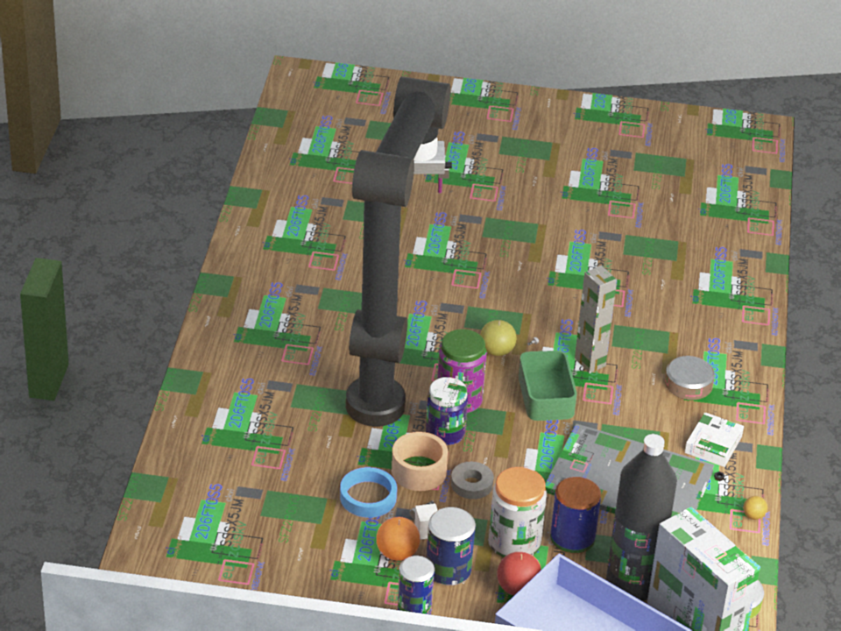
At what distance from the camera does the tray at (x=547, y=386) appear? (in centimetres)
411 centimeters
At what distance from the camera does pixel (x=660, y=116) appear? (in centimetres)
475 centimeters
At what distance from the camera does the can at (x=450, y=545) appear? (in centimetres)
367 centimeters
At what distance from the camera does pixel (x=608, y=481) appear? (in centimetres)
392 centimeters
